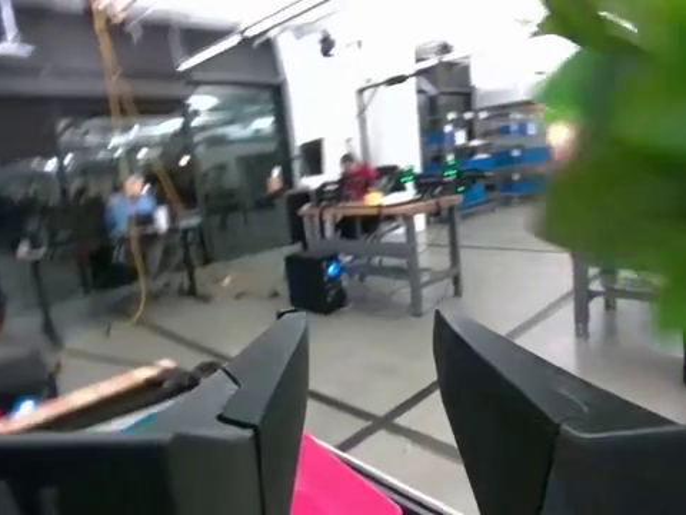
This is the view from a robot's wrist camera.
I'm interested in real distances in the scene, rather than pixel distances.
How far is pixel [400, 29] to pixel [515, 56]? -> Straight line: 1.22 metres.
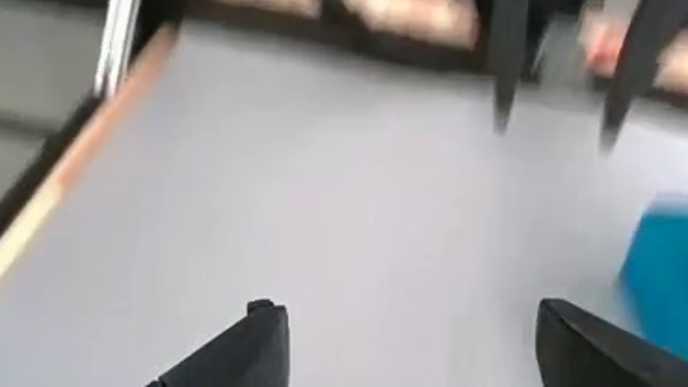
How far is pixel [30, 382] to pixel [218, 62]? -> Straight line: 0.35 metres.
